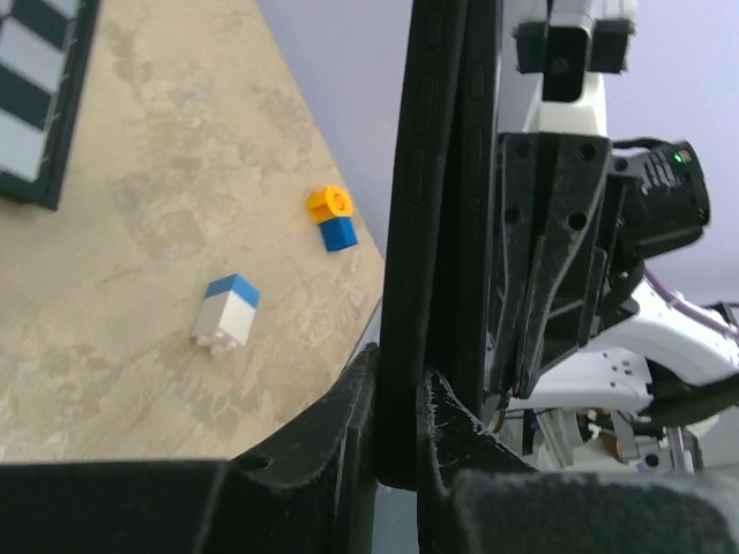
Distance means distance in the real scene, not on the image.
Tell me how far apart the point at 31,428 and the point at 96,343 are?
6.6 centimetres

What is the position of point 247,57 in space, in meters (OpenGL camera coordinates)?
(-0.146, 0.267, -0.621)

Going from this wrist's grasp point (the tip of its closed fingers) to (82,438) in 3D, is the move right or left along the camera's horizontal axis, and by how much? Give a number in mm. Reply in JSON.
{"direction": "left", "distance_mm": 187}

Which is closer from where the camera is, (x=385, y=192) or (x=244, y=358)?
(x=244, y=358)

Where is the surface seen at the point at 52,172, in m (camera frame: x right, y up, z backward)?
(-0.201, 0.067, -0.340)

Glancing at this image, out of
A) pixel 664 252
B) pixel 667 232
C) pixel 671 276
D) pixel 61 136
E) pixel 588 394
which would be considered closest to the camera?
pixel 667 232

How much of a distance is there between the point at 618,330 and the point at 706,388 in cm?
15.0

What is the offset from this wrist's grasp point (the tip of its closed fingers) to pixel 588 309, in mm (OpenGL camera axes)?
(96, 10, -79)

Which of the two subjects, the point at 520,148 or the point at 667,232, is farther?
the point at 667,232

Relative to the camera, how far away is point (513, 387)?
6.83 inches

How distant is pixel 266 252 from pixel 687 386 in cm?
45.6

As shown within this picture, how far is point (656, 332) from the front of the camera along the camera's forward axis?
0.400m

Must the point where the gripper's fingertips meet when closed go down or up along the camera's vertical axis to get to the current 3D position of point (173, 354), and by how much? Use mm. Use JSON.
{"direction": "down", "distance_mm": 36}

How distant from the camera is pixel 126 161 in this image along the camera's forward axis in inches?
16.57

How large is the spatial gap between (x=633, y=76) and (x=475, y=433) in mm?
687

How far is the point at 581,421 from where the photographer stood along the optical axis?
1.426m

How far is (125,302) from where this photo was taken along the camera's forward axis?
1.252 ft

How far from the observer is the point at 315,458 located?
2.89 inches

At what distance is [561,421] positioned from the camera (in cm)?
142.7

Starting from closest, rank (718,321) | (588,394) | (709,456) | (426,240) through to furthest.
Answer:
(426,240) < (718,321) < (588,394) < (709,456)

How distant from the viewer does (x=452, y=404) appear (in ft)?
0.328

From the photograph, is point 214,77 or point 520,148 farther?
point 214,77

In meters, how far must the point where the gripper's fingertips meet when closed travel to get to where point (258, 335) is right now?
0.369

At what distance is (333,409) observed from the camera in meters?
0.099

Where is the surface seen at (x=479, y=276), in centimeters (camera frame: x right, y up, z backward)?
(2.9, 0.0, -12.6)

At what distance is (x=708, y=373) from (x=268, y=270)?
451mm

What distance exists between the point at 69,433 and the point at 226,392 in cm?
13.3
